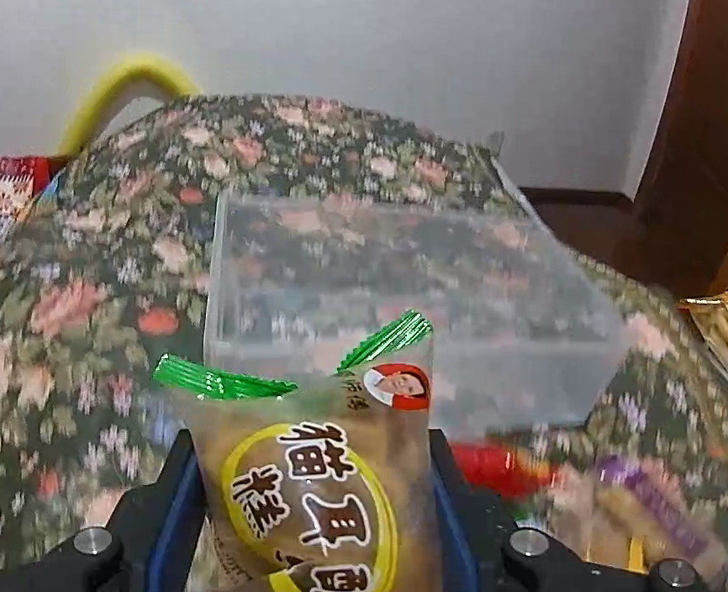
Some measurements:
Seen from the camera, the spot at (688, 278) lies at a depth of 189.6 cm.
Comparing how far the spot at (115, 493) and the spot at (613, 1) are from the camera, the nearer is the spot at (115, 493).
The estimated distance from the spot at (403, 99) to the spot at (118, 589) is 177.4 cm.
Out of the spot at (403, 99) and the spot at (118, 589), closest to the camera is the spot at (118, 589).
When the spot at (474, 479) and the spot at (567, 575) are compared by distance to the camera, the closer is the spot at (567, 575).
A straight line from the spot at (567, 575) to the spot at (474, 479) would be 14.4 cm long.
